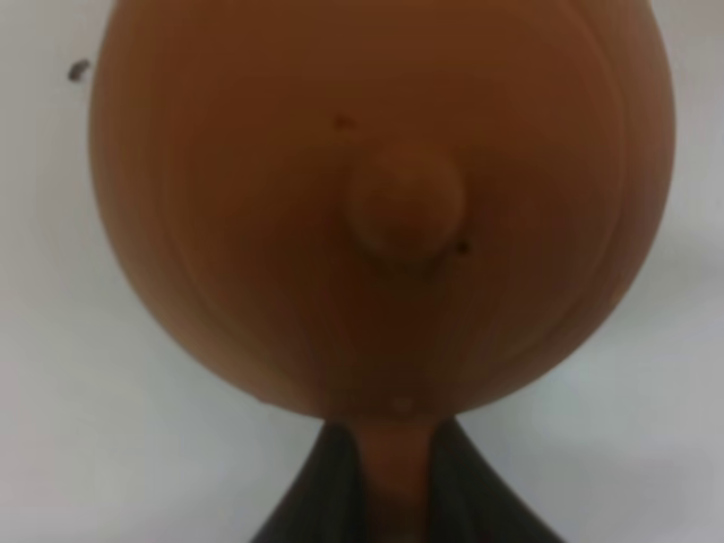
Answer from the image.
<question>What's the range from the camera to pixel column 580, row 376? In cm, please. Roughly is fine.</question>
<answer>18cm</answer>
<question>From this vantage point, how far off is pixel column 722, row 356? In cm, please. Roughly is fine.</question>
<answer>19cm</answer>
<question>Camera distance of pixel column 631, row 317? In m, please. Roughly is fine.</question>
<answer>0.18m</answer>
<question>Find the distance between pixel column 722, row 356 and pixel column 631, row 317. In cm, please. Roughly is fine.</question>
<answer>4cm</answer>
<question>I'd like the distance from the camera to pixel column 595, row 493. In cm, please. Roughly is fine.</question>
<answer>19cm</answer>
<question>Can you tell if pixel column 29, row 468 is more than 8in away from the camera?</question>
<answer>No</answer>
